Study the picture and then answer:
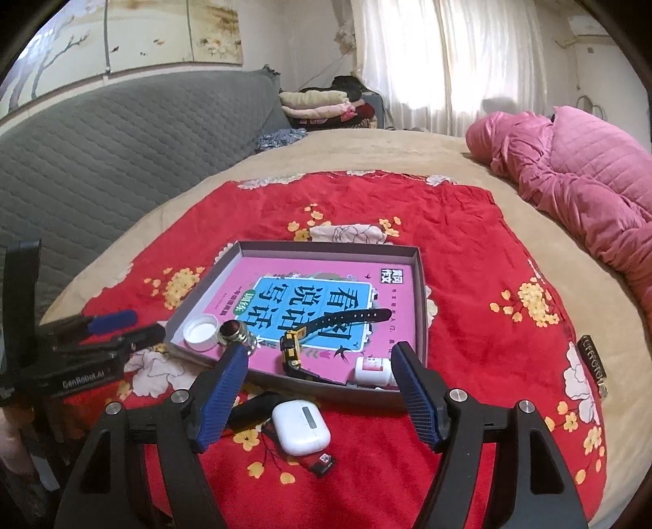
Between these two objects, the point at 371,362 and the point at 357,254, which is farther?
the point at 357,254

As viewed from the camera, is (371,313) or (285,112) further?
(285,112)

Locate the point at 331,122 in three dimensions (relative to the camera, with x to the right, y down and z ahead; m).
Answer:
(0.079, -1.181, 1.627)

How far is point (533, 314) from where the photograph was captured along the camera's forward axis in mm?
249

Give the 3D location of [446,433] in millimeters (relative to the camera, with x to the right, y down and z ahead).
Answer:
(40, 49, 62)

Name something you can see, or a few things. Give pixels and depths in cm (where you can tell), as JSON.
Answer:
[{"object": "grey quilted headboard", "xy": [113, 151]}, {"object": "white cap", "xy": [200, 333], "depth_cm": 28.7}, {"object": "pink book", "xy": [390, 326], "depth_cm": 28.0}, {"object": "metal jar", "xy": [235, 329], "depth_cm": 25.8}, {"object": "grey shallow box", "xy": [422, 292], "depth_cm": 28.4}, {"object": "white earbud case", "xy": [300, 425], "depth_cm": 19.0}]

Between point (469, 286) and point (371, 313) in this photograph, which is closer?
point (371, 313)

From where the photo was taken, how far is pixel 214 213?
1.987 ft

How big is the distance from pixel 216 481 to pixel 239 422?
0.220ft

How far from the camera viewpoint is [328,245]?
0.385m

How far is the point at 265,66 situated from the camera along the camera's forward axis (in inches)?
55.32

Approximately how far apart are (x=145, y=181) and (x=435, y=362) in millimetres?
986

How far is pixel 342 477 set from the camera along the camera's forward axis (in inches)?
6.46

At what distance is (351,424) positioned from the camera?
204 millimetres

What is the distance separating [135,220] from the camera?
26.55 inches

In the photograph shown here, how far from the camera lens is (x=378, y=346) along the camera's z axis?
0.260 meters

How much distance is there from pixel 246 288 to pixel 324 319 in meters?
0.149

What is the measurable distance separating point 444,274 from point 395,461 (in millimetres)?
270
